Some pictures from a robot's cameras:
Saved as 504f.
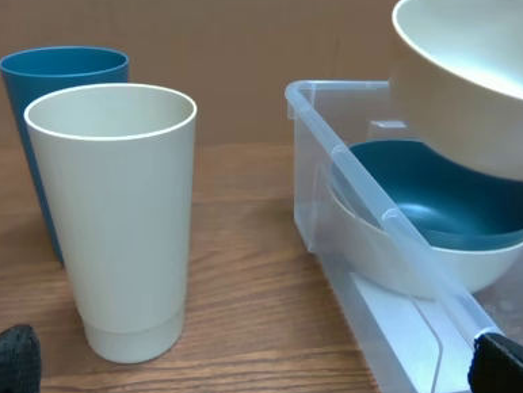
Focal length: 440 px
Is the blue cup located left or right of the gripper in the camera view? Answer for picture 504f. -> left
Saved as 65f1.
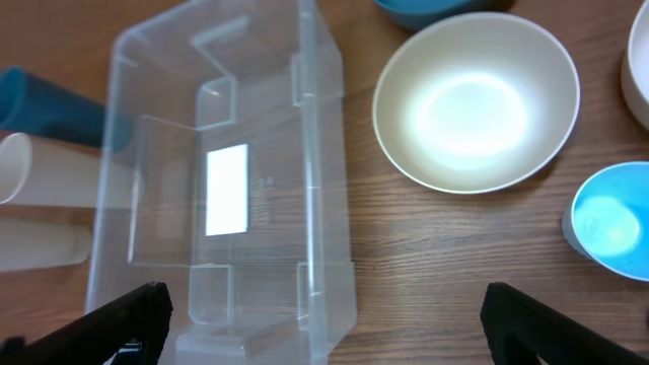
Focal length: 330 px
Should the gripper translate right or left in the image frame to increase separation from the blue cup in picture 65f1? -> left
